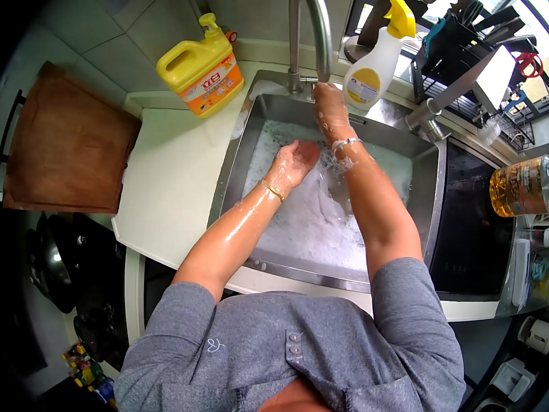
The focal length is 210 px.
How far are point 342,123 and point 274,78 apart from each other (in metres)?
0.248

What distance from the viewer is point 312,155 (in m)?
0.456

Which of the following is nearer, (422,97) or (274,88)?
(422,97)

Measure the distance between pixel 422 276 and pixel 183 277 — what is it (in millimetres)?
320

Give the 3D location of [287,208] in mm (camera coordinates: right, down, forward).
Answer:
(37, 8, 613)

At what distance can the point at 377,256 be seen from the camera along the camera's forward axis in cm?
26.5

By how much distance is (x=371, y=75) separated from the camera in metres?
0.322

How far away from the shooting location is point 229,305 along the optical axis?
25.5 cm

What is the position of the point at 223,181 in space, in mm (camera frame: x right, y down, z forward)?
(-118, -56, 476)

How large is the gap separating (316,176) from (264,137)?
200 mm

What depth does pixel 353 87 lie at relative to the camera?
0.388m

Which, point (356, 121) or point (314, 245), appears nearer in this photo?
point (356, 121)

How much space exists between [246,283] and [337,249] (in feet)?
0.912

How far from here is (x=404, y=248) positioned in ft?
0.797

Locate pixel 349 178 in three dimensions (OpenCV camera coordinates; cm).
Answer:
(12.1, -4.6, 32.5)

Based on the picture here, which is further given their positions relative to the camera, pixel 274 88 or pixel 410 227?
pixel 274 88

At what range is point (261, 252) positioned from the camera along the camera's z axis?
539 millimetres

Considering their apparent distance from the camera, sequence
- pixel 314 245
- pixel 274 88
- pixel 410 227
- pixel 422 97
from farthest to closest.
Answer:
pixel 314 245 > pixel 274 88 > pixel 422 97 > pixel 410 227

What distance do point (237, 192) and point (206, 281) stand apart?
0.363 meters

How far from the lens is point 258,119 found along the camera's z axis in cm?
61.6

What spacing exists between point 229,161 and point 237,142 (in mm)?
49

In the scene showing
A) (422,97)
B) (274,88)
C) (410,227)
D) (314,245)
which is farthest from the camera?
(314,245)

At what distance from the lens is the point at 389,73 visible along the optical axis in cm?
30.2
